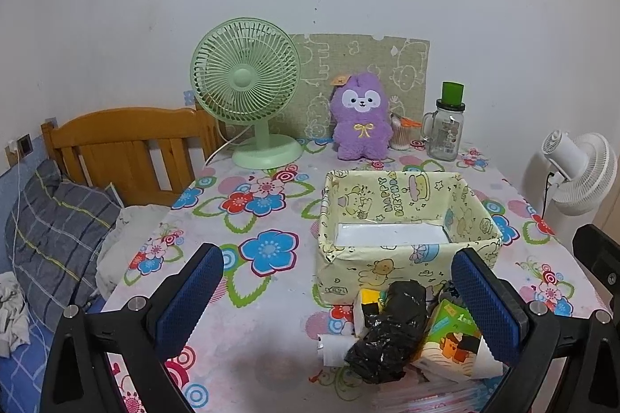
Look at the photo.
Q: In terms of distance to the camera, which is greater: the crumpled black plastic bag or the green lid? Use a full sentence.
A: Given the crumpled black plastic bag and the green lid, the farther one from the lens is the green lid.
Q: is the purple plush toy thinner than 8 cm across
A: No.
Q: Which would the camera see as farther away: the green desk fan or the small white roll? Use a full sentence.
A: Ranking the green desk fan and the small white roll by depth, the farther comes out as the green desk fan.
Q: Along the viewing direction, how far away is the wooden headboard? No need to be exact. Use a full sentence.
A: The distance between the lens and the wooden headboard is 72 cm.
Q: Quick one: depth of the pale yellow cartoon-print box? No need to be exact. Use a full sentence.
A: Relative to the camera, the pale yellow cartoon-print box sits at a depth of 24 cm.
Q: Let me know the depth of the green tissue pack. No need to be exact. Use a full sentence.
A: The image puts the green tissue pack at a depth of 19 cm.
